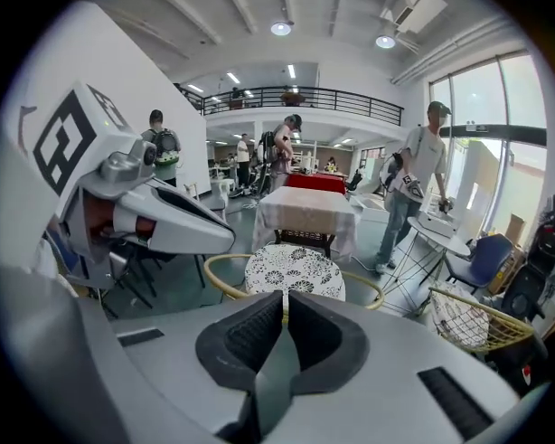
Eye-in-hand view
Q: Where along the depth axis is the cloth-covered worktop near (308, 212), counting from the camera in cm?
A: About 81.2cm from the camera.
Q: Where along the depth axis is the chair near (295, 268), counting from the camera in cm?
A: About 62.2cm from the camera.
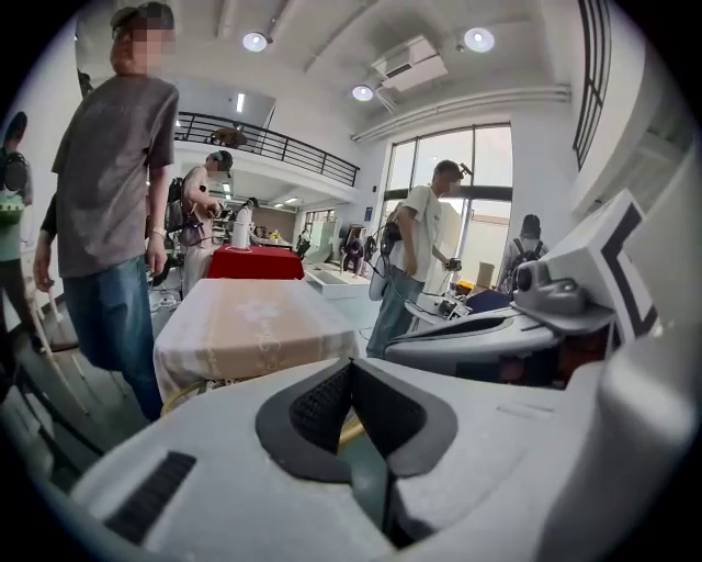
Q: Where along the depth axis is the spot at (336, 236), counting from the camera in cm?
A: About 538.9cm from the camera.
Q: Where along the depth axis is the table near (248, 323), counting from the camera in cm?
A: About 48.0cm from the camera.
